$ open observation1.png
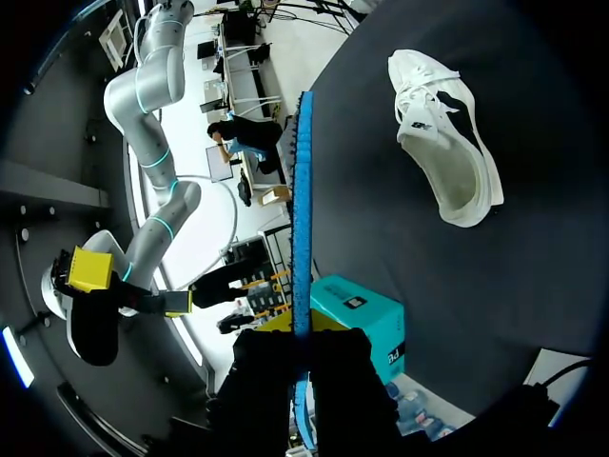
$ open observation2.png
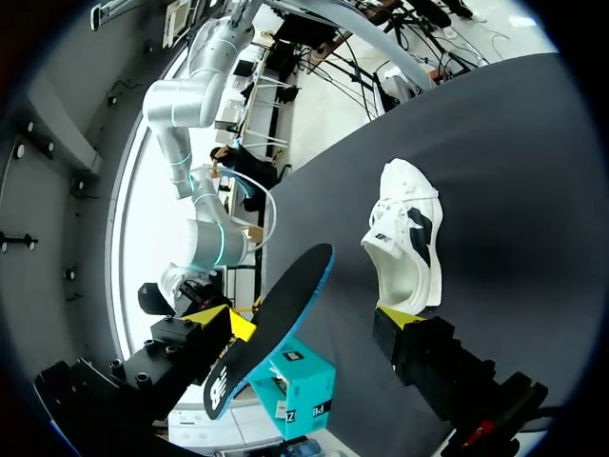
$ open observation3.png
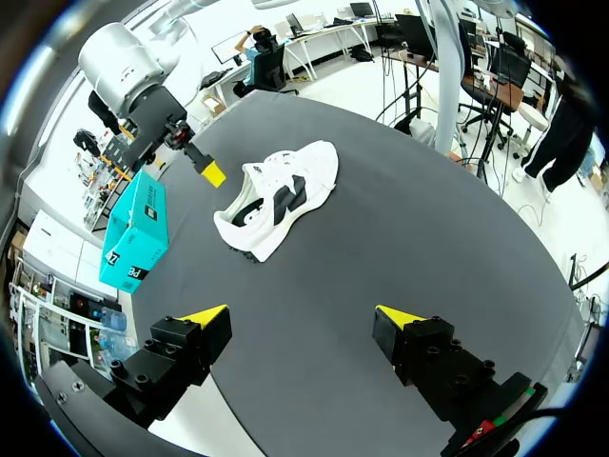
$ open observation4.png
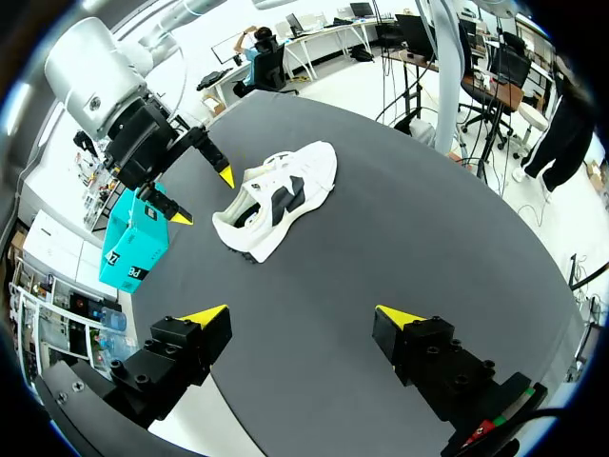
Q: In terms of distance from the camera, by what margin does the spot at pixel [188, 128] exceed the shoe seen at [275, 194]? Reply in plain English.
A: 2068 mm, approximately.
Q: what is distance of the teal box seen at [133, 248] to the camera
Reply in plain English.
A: About 442 mm.
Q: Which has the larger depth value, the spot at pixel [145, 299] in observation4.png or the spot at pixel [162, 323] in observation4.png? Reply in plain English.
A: The farther one is the spot at pixel [145, 299] in observation4.png.
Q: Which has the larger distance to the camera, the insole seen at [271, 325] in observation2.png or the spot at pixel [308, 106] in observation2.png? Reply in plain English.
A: I think the spot at pixel [308, 106] in observation2.png.
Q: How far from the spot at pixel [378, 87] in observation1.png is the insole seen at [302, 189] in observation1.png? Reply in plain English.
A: Close to 411 mm.
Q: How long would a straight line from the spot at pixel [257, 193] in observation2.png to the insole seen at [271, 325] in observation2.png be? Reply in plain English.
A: ~2416 mm
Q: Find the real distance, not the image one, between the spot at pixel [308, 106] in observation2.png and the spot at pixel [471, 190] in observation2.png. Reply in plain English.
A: 2894 mm
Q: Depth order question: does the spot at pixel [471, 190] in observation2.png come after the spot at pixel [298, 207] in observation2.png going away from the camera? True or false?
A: False
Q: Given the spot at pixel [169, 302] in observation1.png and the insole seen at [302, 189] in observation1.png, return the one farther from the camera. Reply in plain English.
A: The spot at pixel [169, 302] in observation1.png is further away.
